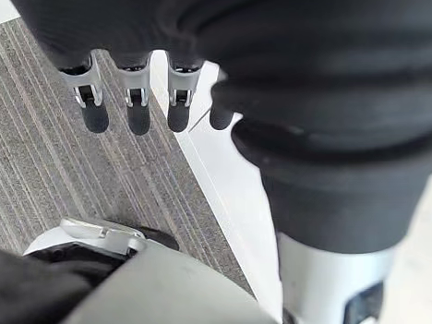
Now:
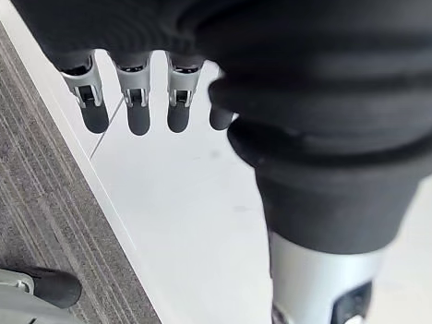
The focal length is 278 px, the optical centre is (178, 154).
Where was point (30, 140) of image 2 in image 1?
hidden
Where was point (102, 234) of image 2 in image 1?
[196, 202]
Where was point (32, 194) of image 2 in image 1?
[137, 163]
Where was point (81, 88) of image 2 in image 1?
on the gripper
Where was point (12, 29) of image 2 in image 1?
hidden
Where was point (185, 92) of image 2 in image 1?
on the gripper
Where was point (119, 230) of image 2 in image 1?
[213, 200]
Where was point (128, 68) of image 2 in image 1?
on the gripper
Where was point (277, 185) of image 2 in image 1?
on the gripper
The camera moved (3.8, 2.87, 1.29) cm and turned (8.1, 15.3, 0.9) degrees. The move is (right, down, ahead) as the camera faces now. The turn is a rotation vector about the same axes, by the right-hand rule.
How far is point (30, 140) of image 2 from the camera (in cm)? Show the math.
Match in image 1: hidden, so can't triangulate
Estimated depth ≈ 58.5 cm
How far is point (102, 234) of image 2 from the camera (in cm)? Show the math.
Match in image 1: (196, 202)
Lens distortion: small
With the camera's turn undone = (196, 202) rotated by (-8.1, -15.3, -0.9) degrees = (121, 246)
Shift in x = 121 − 102 = 19 px
Pixels from centre = 121 − 178 = -57 px
Depth = (focal length × move right − pixels from centre × move ahead) ÷ shift = (278 × 3.8 − (-57) × 1.29) ÷ 19 = (1056.4 − (-73.53)) ÷ 19 = 1129.93 ÷ 19 = 59.5 cm
